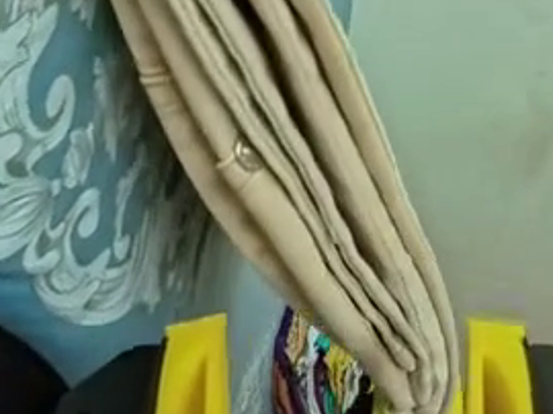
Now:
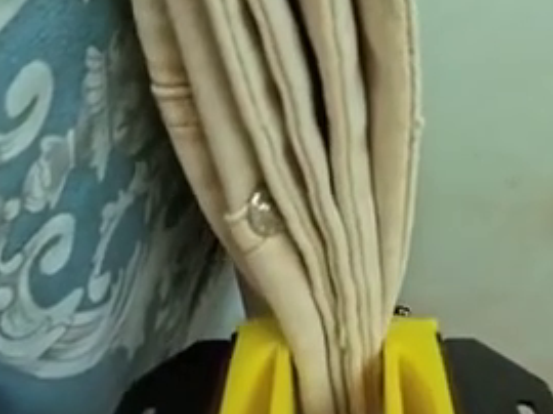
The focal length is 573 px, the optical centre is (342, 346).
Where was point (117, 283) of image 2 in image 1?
[134, 245]
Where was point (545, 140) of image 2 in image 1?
[510, 80]
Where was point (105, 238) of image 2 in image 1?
[121, 207]
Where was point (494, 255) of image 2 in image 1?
[477, 198]
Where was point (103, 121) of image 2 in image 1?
[110, 115]
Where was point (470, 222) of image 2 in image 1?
[449, 169]
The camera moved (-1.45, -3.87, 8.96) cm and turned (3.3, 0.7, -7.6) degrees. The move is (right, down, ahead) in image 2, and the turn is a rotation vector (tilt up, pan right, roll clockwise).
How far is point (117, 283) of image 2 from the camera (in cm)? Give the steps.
Same point in image 1: (134, 245)
Lens distortion: too large to triangulate
Depth by eye: about 38.7 cm
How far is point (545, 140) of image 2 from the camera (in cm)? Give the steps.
Same point in image 1: (510, 80)
Lens distortion: too large to triangulate
Depth by eye: about 195.4 cm
